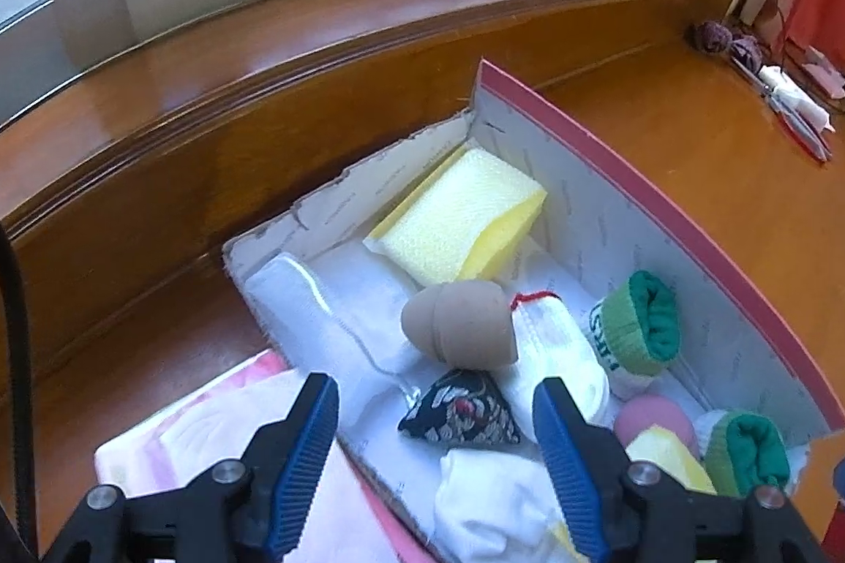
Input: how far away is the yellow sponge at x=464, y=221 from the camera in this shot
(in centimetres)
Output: 23.1 centimetres.
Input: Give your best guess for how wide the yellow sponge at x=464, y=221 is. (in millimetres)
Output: 66 millimetres.
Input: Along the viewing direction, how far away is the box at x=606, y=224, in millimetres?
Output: 219 millimetres.
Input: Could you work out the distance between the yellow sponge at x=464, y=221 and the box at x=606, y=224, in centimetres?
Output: 7.4 centimetres.
